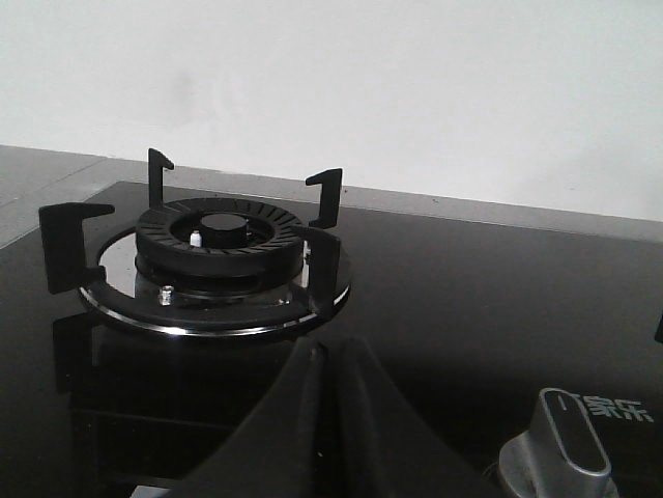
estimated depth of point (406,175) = 23.8 in
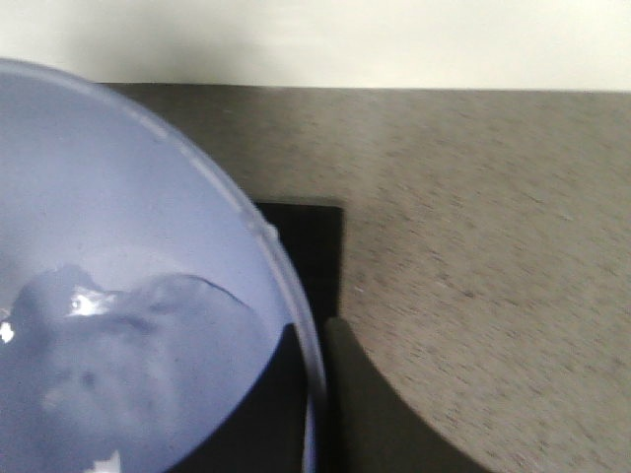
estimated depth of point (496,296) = 13.3 in
